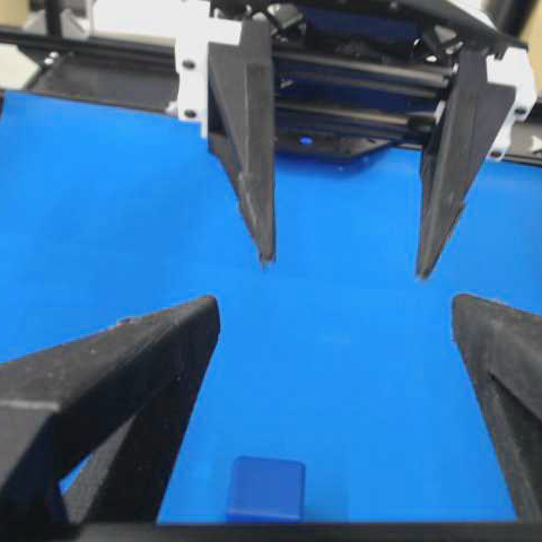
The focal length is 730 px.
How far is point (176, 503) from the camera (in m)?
0.426
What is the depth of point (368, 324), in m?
0.574
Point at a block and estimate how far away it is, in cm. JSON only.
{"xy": [267, 486], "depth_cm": 38.5}
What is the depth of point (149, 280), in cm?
57.0
